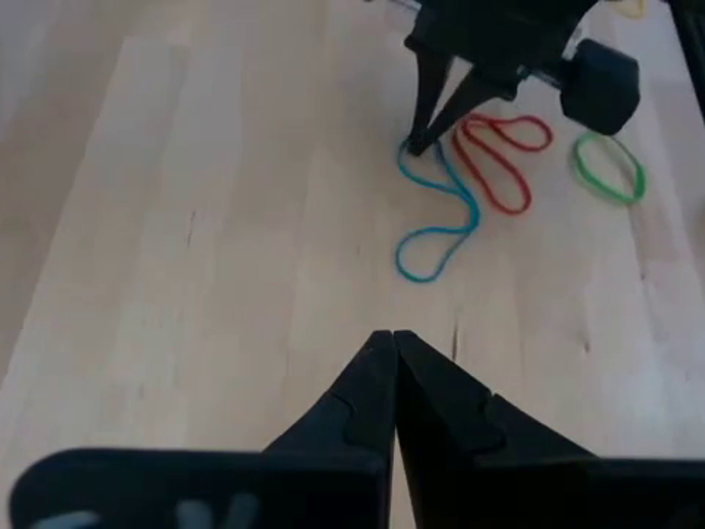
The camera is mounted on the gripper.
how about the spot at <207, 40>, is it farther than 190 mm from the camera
yes
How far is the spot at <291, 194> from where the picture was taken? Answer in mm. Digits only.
305
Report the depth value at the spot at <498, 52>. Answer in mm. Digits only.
241
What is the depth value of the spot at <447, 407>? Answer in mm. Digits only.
69
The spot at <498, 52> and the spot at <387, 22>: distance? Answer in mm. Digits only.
178
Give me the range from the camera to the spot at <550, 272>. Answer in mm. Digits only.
321
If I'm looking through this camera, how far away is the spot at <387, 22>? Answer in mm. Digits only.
387
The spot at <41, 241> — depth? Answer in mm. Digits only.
260
